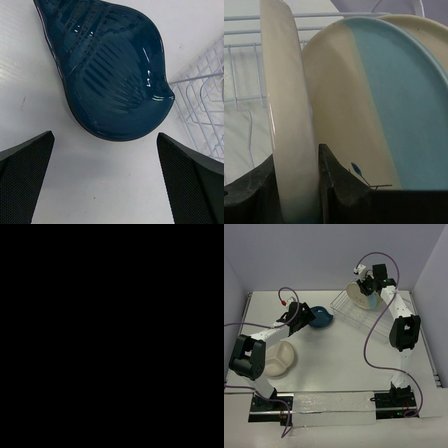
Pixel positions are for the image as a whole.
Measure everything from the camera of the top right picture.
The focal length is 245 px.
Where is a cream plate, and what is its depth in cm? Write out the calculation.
Pixel: (290, 82)
Endpoints: (270, 132), (312, 127)
Size in the image = sqrt((312 - 270)^2 + (132 - 127)^2) = 42 px
Physical size: about 1.6 cm
Depth = focal length * physical size / size in the image = 245 * 1.6 / 42 = 9.3 cm
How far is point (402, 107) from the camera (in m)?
0.16
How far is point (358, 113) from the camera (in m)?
0.17
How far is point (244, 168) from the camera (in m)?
0.30
